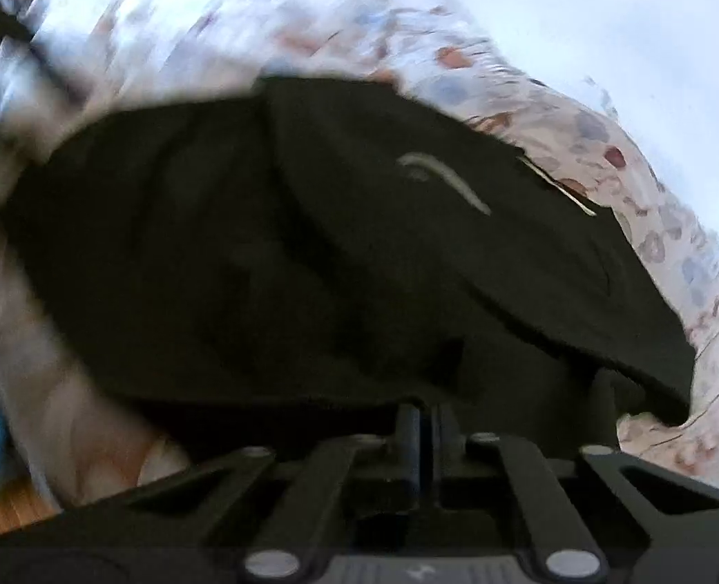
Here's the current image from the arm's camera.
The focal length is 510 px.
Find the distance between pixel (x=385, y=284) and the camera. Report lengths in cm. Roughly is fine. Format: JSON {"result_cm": 32}
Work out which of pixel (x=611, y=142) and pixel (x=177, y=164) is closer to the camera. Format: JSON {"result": "pixel (x=177, y=164)"}
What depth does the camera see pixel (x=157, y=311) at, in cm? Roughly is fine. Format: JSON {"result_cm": 27}
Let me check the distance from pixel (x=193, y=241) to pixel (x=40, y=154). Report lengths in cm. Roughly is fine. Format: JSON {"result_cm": 16}
